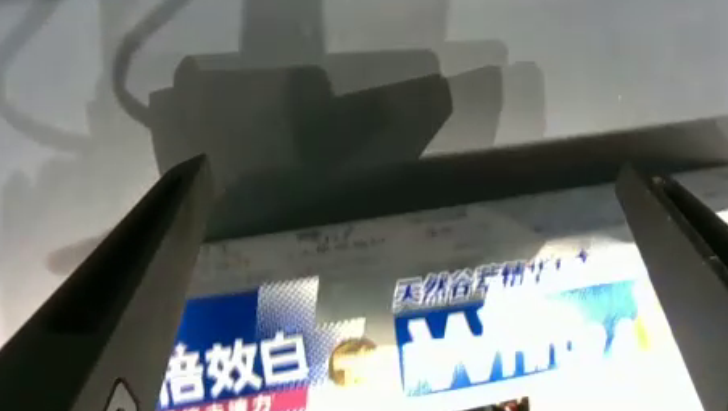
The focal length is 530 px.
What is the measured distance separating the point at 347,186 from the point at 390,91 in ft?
0.124

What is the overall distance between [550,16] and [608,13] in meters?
0.023

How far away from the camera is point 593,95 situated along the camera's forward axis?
198 millimetres

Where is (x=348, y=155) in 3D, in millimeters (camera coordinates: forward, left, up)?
(192, 5, 18)

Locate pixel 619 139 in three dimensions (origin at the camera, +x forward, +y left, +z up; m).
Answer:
(0.204, -0.101, 0.026)

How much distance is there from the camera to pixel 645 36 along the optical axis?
194mm

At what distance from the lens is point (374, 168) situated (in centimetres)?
19.5

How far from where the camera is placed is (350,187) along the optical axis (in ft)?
0.641

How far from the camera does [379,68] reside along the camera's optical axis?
185mm

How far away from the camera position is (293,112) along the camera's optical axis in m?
0.185

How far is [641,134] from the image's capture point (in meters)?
0.205

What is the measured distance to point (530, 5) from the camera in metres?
0.187

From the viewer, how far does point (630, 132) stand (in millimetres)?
204

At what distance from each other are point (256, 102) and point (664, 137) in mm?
159

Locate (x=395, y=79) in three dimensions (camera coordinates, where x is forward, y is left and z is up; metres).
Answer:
(0.187, -0.011, 0.045)

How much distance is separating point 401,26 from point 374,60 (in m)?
0.015

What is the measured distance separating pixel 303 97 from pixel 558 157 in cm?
10.0

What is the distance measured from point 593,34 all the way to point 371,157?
0.094 m
